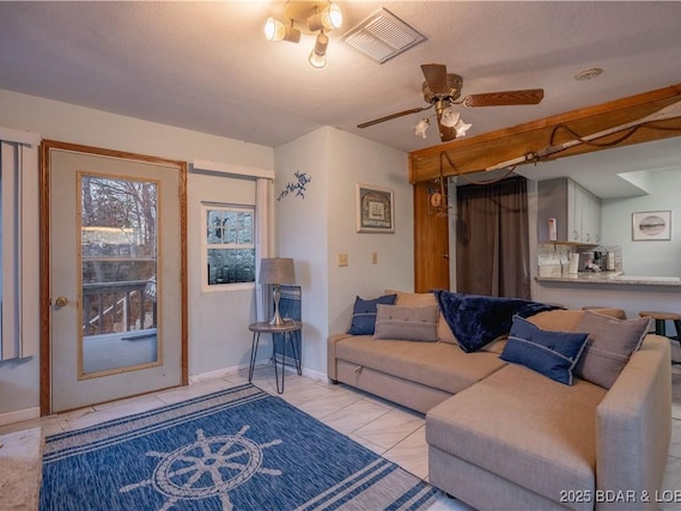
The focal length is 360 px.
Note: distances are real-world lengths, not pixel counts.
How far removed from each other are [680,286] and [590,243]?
2332 millimetres

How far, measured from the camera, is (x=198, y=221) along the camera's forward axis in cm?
353

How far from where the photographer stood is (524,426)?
5.24 feet

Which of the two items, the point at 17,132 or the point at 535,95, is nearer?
the point at 535,95

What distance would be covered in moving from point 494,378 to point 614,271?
5147mm

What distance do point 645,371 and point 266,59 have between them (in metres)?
2.64

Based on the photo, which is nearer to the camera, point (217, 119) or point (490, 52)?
point (490, 52)

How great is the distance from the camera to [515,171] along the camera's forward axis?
436 cm

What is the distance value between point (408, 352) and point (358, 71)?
2.07 m

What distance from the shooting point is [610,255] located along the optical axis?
19.0ft

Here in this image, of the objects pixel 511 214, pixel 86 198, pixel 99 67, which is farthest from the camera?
pixel 511 214

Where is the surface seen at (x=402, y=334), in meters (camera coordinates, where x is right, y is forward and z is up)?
(0.55, 3.11, -0.69)

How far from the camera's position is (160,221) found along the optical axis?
328 cm

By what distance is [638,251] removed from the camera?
18.8ft

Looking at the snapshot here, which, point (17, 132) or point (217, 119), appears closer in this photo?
point (17, 132)

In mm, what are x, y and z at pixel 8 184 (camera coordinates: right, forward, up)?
(-2336, 2562, 498)

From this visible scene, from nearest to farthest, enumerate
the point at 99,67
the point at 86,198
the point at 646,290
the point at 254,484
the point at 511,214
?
the point at 254,484, the point at 99,67, the point at 86,198, the point at 646,290, the point at 511,214

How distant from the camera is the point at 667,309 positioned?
3.41m

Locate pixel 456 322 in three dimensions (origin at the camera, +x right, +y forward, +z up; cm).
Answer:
(97, 293, -56)

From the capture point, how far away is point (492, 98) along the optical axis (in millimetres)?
2095

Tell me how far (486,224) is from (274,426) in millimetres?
4123

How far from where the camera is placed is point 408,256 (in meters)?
4.23

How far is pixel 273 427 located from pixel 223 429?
35cm
